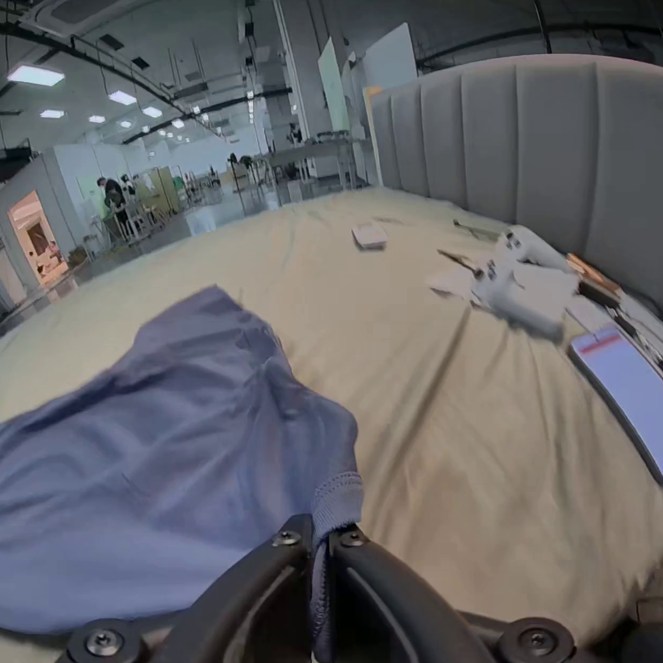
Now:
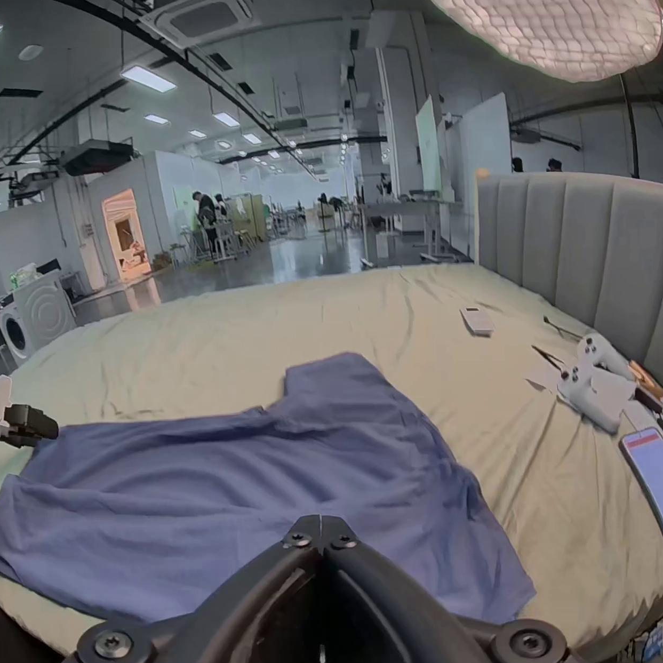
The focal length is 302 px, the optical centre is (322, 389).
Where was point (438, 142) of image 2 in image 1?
[342, 82]
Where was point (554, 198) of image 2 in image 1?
[450, 96]
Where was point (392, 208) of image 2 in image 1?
[298, 152]
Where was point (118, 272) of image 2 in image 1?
[37, 279]
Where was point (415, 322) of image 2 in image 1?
[297, 250]
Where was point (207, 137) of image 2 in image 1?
[106, 121]
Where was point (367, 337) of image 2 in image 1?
[239, 276]
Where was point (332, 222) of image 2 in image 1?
[247, 181]
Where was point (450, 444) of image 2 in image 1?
[315, 377]
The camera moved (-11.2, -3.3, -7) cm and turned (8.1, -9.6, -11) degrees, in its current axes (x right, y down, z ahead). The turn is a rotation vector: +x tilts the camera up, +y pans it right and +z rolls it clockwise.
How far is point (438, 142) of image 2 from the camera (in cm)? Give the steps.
In image 1: (342, 82)
Lens distortion: too large to triangulate
Estimated depth ≈ 274.3 cm
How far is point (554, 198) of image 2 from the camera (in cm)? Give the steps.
In image 1: (450, 96)
Lens distortion: too large to triangulate
Estimated depth ≈ 49.1 cm
